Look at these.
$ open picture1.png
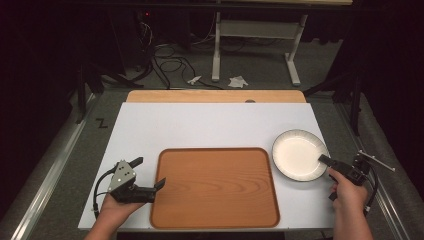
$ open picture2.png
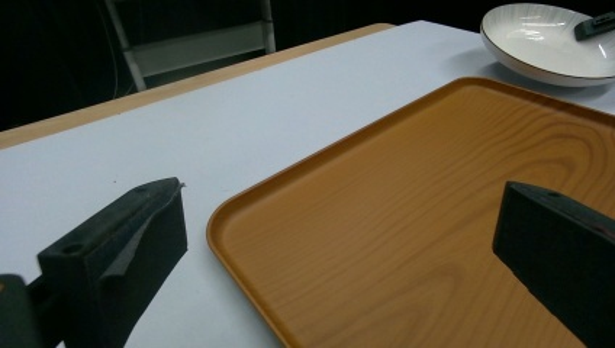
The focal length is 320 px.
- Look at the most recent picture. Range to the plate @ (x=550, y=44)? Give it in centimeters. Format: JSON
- {"answer_cm": 43.8}
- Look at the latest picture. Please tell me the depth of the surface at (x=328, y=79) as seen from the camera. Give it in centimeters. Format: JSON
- {"answer_cm": 43.8}
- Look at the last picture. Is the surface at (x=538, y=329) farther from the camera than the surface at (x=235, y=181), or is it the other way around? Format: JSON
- {"answer": "surface at (x=235, y=181)"}
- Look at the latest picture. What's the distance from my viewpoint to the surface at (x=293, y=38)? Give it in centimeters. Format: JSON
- {"answer_cm": 169.8}
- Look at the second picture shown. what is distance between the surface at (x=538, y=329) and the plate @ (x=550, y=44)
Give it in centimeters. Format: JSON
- {"answer_cm": 43.6}
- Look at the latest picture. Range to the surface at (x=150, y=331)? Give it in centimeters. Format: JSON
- {"answer_cm": 17.8}
